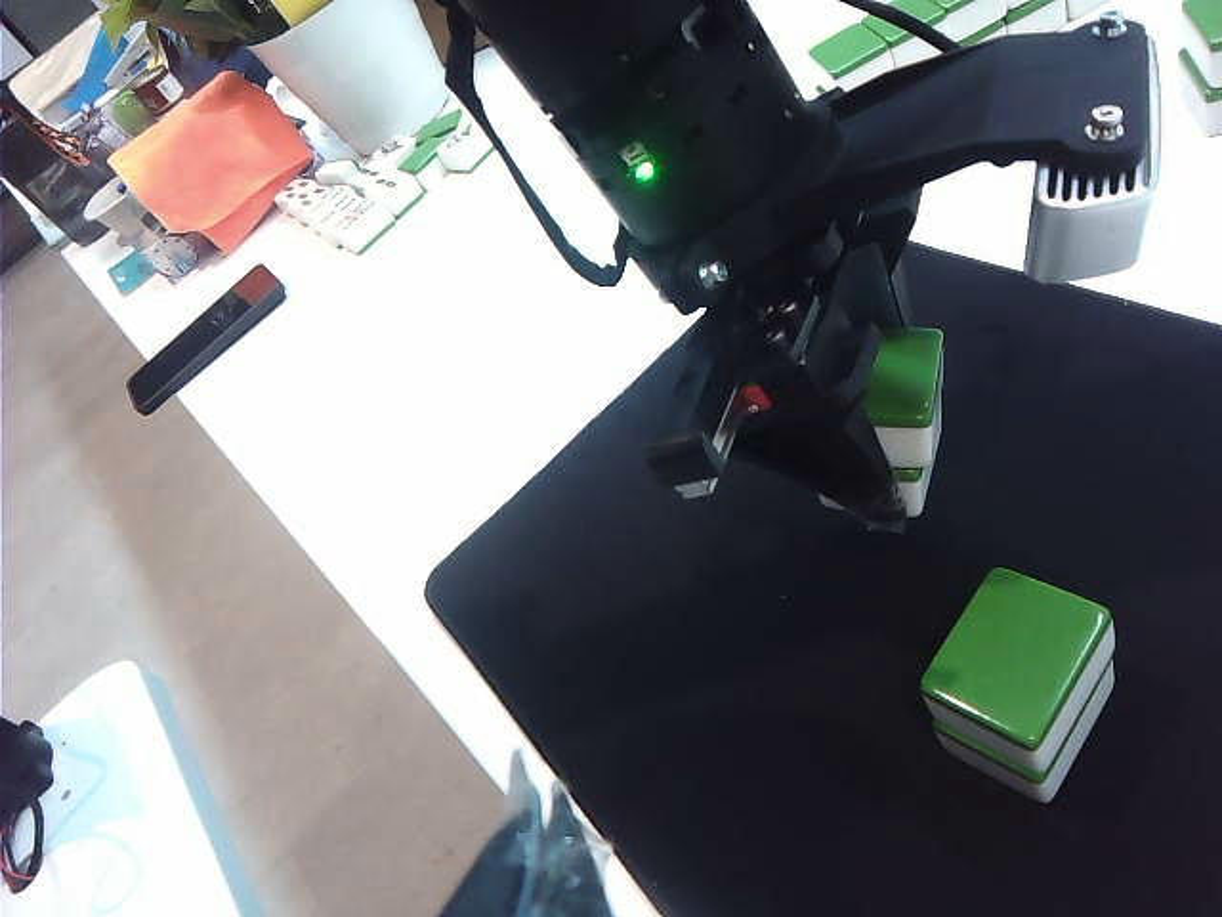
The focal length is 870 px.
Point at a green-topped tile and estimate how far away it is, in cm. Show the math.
Location: (1007, 667)
Edges: (976, 721), (1052, 588)
Size in pixels = √((1052 - 976)² + (721 - 588)²) = 153 px
Physical size ≈ 4.3 cm
Depth = focal length · physical size / size in pixels = 870 · 4.3 / 153 = 24.5 cm
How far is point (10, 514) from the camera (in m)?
2.637
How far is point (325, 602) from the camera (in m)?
1.674
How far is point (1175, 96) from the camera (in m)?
0.406
